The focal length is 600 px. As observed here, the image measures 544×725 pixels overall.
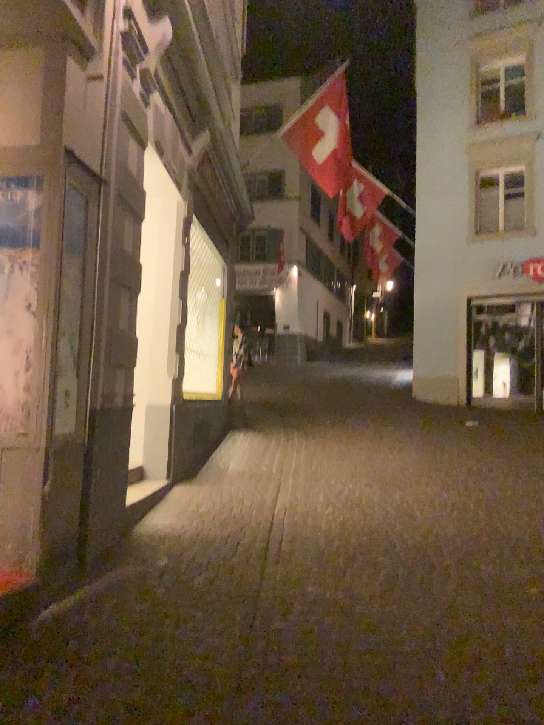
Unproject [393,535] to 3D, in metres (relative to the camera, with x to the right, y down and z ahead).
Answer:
(0.96, 1.41, 4.72)

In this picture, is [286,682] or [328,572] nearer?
[286,682]

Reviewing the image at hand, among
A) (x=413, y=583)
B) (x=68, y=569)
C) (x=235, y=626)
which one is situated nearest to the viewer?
(x=235, y=626)

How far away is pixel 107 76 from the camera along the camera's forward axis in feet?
12.4

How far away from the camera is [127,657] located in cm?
275

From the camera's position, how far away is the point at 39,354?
131 inches

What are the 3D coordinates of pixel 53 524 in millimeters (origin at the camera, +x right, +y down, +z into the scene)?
(-1187, 926, 3303)

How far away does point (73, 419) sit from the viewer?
3535mm

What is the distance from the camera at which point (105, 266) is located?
12.7 ft

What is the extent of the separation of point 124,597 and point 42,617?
47 centimetres

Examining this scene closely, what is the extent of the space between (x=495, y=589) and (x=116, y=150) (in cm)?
371

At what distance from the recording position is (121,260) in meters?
4.08

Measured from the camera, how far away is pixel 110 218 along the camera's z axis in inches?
153

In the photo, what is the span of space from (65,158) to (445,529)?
386cm

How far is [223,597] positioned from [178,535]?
3.48 ft

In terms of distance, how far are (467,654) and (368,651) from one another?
48 cm

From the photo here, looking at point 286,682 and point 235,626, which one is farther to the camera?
point 235,626

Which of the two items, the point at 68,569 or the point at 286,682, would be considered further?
the point at 68,569

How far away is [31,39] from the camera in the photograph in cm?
333

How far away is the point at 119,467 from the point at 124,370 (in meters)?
0.68

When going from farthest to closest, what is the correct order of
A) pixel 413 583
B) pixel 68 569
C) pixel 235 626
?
pixel 413 583, pixel 68 569, pixel 235 626

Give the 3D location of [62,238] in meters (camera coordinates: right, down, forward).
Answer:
(-1.16, -0.65, 3.37)

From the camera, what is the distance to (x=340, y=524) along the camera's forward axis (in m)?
4.94
